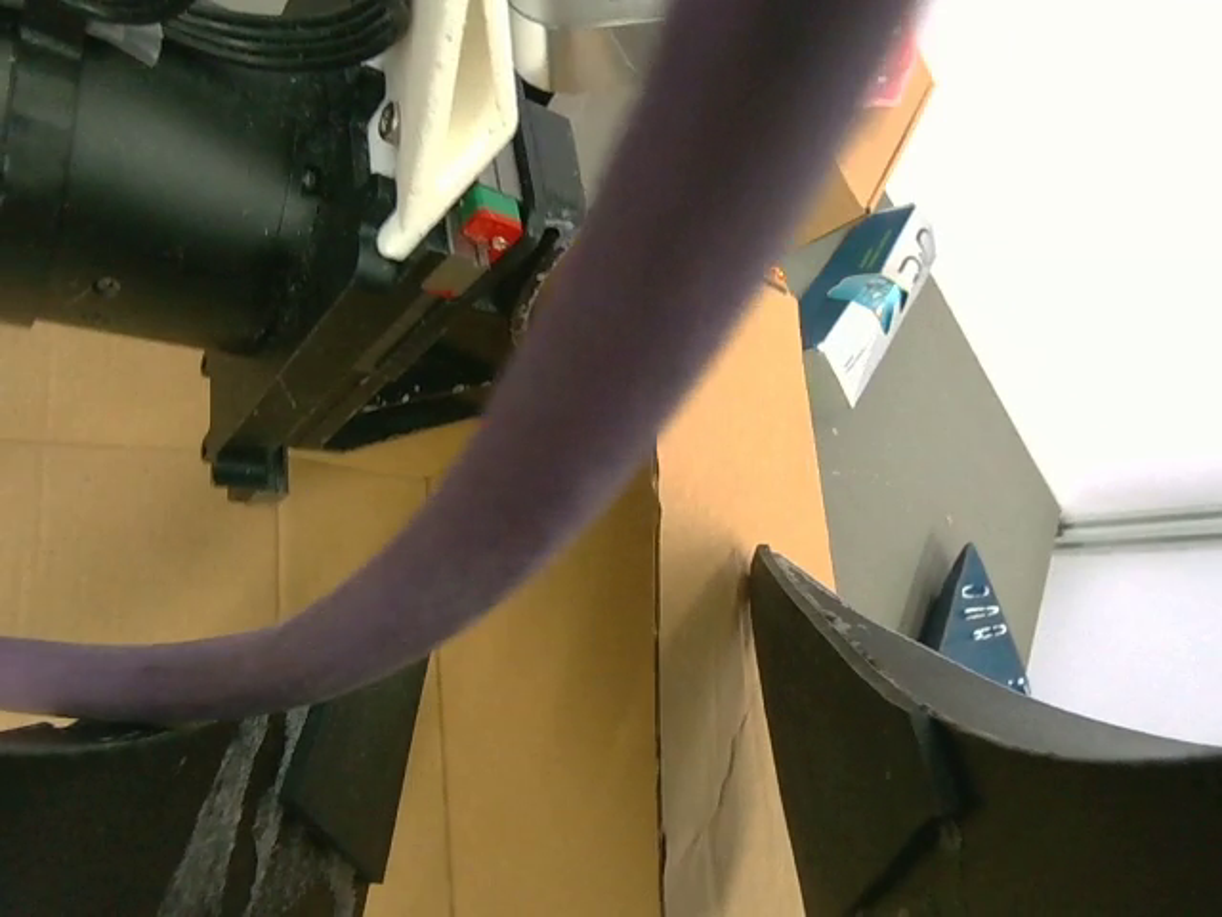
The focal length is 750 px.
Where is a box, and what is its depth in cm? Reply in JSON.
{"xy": [854, 306], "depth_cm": 46.9}
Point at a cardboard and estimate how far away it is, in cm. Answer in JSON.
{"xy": [850, 191], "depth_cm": 44.9}
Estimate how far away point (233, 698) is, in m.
0.07
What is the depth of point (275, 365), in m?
0.13
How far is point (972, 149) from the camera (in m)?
0.58
